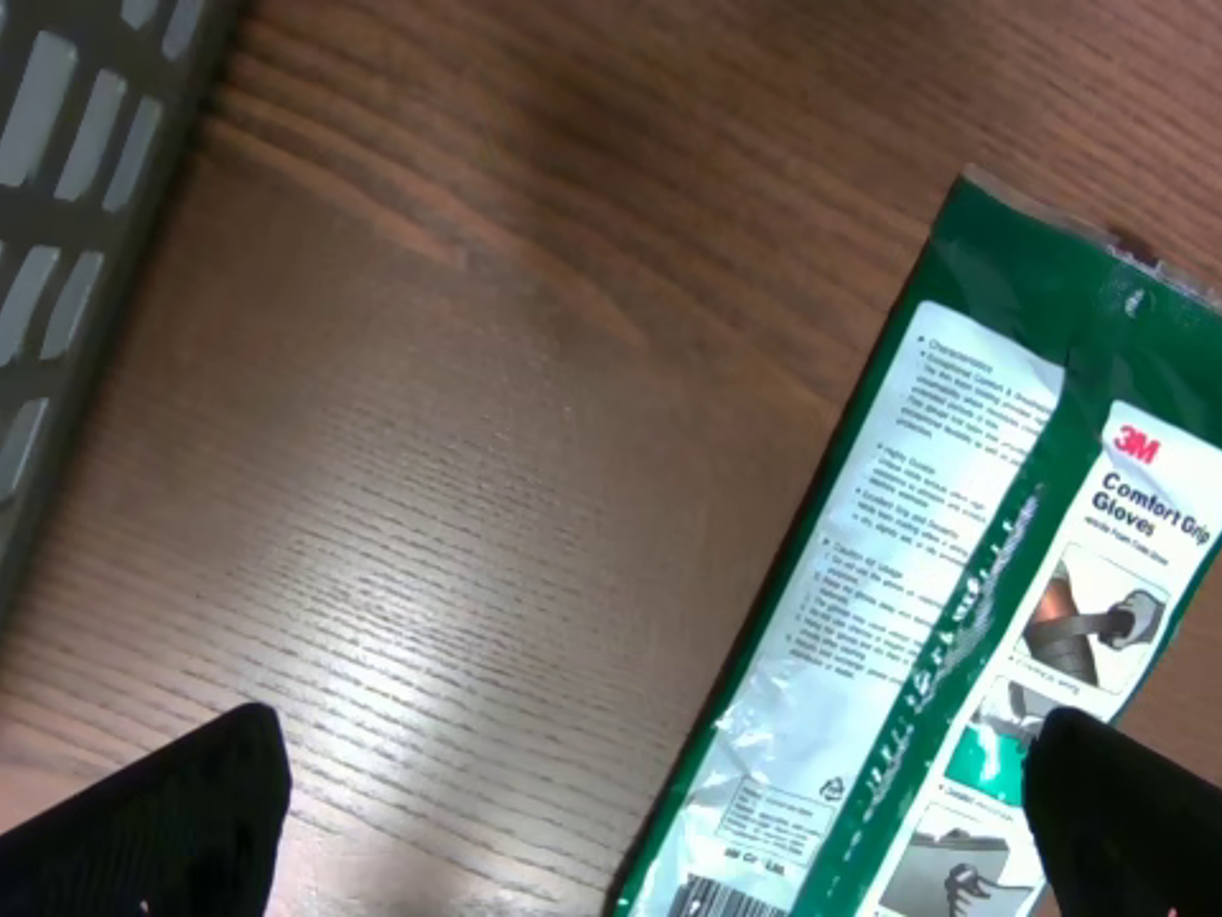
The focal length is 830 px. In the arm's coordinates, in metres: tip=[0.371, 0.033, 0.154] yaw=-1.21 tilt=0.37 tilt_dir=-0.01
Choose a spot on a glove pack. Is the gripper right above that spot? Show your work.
Glove pack: pixel (989, 612)
Going straight down, the gripper lands at: (574, 511)
Offset right in the image: about 0.129 m
Offset up in the image: about -0.030 m
Image right, in the arm's axes = (cos(yaw), sin(yaw)) = (cos(-1.21), sin(-1.21)) = (0.353, -0.936)
Image up, in the arm's axes = (-sin(yaw), cos(yaw)) = (0.936, 0.353)
Move = offset right * image right + offset up * image up = 0.129 * (0.353, -0.936) + (-0.030) * (0.936, 0.353) = (0.017, -0.131) m
Target = tip + move = (0.371, 0.033) + (0.017, -0.131) = (0.388, -0.098) m
Distance to move = sqrt(0.017^2 + (-0.131)^2) = 0.132 m
Lined up (within 0.02 m)? 0.132 >= 0.02, so no
